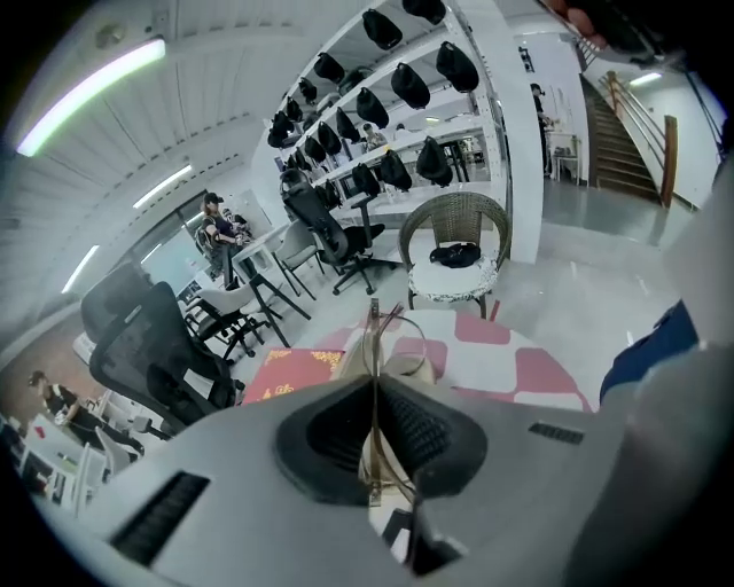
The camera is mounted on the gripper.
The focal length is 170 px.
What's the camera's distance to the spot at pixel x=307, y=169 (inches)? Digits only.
55.1

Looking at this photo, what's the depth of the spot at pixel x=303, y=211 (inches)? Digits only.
49.4

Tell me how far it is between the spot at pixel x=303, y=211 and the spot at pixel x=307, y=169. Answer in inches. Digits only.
21.9

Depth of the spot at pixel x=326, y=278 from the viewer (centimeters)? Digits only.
209.9

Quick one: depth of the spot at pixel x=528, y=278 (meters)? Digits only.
1.038

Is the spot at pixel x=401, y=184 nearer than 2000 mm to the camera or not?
yes

